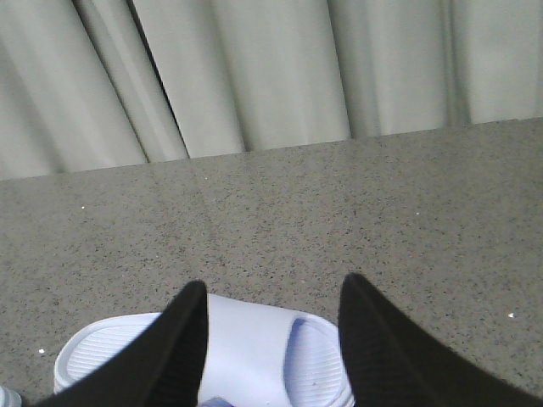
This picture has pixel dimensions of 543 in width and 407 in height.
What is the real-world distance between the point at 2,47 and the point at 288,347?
26.00 inches

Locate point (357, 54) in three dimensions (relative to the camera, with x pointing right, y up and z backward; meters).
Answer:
(0.115, 0.194, -0.576)

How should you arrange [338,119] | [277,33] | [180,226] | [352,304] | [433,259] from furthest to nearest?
1. [338,119]
2. [277,33]
3. [180,226]
4. [433,259]
5. [352,304]

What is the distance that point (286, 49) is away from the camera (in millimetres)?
577

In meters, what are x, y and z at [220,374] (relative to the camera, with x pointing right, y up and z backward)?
(-0.036, -0.118, -0.275)

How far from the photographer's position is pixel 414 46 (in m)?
0.55

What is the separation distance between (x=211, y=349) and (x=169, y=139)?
0.45m

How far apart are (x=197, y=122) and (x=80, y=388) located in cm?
60.5

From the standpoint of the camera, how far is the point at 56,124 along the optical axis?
71.3 centimetres

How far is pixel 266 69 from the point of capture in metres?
0.61

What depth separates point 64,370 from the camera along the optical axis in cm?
33.1

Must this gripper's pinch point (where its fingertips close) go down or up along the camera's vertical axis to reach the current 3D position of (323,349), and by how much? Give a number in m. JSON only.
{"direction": "down", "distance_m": 0.082}

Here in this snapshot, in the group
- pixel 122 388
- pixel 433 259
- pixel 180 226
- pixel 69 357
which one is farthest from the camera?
pixel 180 226

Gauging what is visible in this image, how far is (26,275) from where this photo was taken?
19.42 inches

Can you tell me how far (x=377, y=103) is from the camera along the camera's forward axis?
1.970ft

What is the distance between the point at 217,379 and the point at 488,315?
21.1cm

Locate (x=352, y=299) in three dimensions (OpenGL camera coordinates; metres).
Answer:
(0.019, -0.025, -0.100)

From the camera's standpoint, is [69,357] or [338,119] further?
[338,119]

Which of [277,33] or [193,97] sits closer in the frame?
[277,33]

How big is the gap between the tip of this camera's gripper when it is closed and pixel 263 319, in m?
0.20

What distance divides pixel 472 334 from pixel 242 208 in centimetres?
29.7

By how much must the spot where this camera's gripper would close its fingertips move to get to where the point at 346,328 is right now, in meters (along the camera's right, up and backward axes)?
(0.018, -0.002, 0.011)

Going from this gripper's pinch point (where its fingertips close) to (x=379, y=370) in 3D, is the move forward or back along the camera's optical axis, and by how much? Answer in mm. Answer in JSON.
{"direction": "back", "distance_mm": 36}

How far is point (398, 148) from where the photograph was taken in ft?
1.88

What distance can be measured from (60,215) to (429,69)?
556 mm

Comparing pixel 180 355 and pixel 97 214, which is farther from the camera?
pixel 97 214

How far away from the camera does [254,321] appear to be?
307mm
